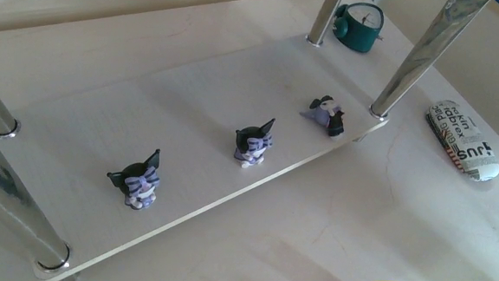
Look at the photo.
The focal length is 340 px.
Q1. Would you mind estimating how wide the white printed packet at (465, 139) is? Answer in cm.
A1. 6.5 cm.

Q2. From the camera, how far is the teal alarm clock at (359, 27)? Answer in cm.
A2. 63.6 cm.

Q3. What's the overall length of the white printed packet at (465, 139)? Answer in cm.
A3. 15.8 cm.

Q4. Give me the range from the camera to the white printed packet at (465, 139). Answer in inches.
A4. 22.4 in.

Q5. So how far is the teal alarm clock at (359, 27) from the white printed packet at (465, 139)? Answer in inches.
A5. 10.8 in.

